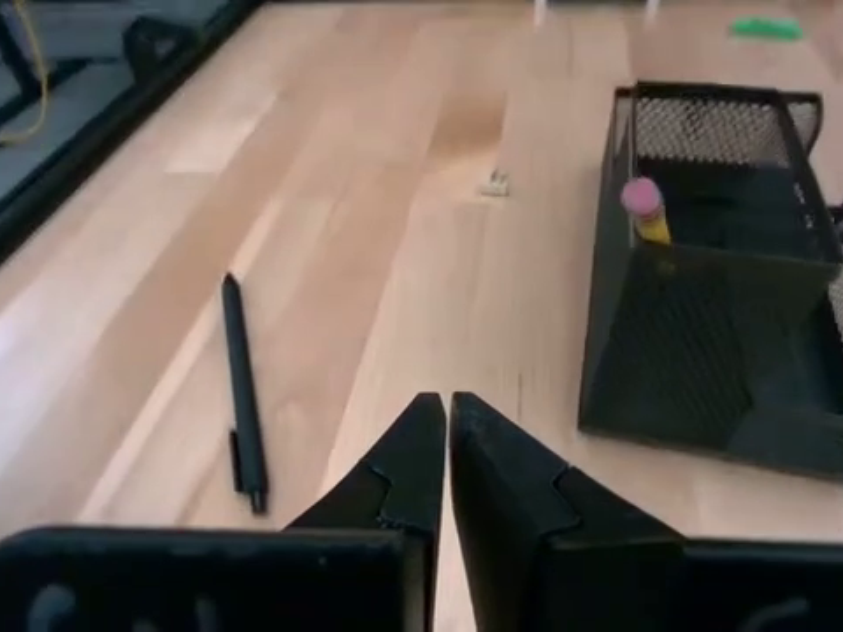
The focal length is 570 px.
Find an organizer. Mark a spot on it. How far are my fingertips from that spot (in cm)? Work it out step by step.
Where the fingertips would meet: at (442, 422), depth ≈ 11.0 cm
Organizer: at (749, 367), depth ≈ 18.3 cm
Ahead = object depth − fingertip depth = 18.3 − 11.0 = 7.3 cm
Right of the fingertips ≈ 10.6 cm
Down from the fingertips ≈ -0.4 cm
Total distance = √(ahead² + right² + down²) = √(7.3² + 10.6² + (-0.4)²) = 12.9 cm
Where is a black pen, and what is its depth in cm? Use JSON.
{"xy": [246, 441], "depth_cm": 24.1}
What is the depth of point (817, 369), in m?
0.241
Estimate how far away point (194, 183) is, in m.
0.398
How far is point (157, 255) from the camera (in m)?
0.345
